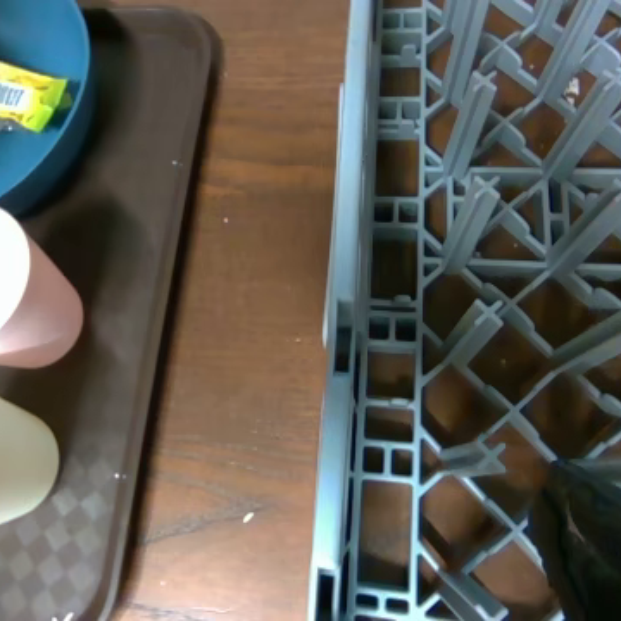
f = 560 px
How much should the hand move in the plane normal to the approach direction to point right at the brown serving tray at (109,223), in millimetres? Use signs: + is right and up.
[-92, -27]

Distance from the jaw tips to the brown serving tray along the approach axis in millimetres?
271

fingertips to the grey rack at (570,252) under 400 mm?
Yep

